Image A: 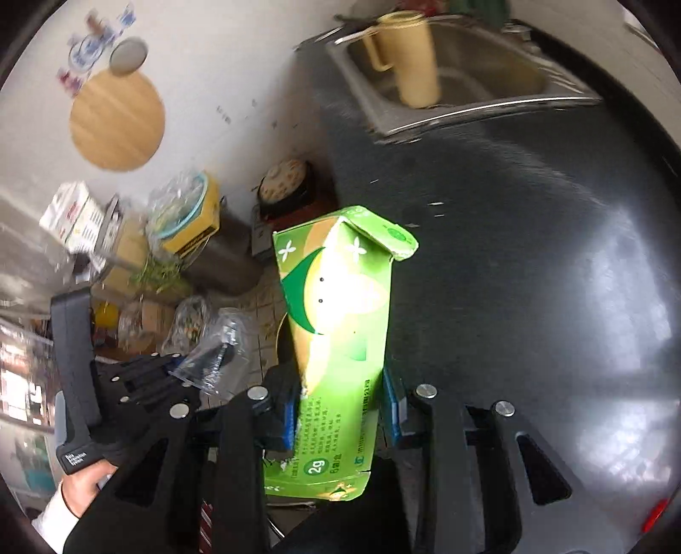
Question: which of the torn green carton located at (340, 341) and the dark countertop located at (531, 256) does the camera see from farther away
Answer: dark countertop

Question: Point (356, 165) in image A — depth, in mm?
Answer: 280

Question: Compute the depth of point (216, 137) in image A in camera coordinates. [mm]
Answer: 865

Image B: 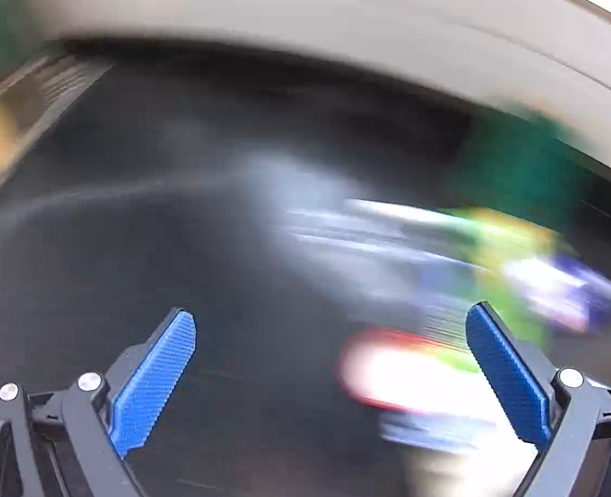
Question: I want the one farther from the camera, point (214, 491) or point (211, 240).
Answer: point (211, 240)

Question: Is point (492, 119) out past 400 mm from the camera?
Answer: No.

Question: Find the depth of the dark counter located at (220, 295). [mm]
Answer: 245

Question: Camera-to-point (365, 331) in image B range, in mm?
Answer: 222

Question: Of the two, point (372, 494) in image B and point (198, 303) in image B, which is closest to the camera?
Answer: point (372, 494) in image B

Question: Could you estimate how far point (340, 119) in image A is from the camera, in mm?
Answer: 327

